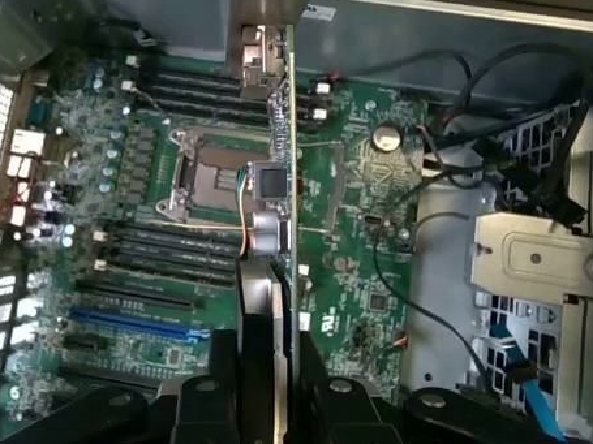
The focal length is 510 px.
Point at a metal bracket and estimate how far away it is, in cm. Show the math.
Location: (532, 259)
Edge pixels: (542, 301), (555, 222)
Size in the image = √((555 − 542)² + (301 − 222)²) = 80 px
True size ≈ 4.6 cm
Depth = focal length × true size / size in the image = 510 × 4.6 / 80 = 29.3 cm
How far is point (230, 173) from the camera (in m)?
0.39
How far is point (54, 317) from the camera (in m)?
0.38
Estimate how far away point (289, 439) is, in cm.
11.3
